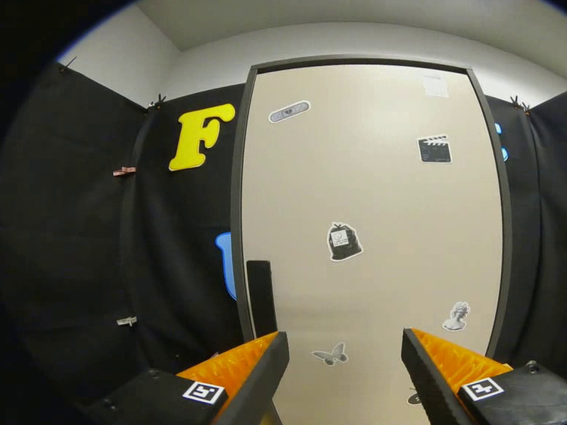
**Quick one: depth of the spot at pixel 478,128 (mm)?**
It's about 243 millimeters away.

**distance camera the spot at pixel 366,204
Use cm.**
Maybe 28.2 centimeters.

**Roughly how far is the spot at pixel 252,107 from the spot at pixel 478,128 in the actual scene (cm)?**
It comes to 33.6 centimeters.

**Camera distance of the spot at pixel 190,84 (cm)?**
About 97.4 centimeters from the camera.

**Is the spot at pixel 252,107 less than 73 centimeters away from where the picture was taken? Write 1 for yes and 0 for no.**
1

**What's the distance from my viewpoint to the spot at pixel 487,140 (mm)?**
Looks like 237 millimeters.

